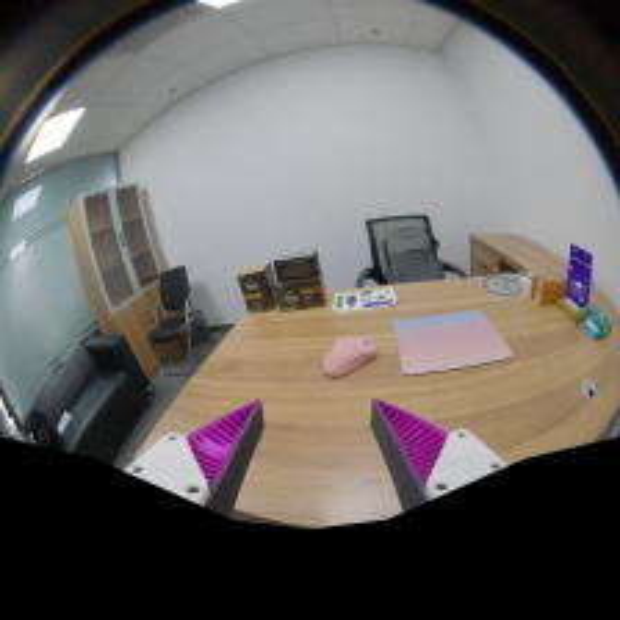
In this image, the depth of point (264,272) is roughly 78 centimetres.
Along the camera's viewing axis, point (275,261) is 75 centimetres out.
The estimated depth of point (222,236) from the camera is 205 centimetres.
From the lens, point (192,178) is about 183 centimetres away.
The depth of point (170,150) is 169 centimetres.
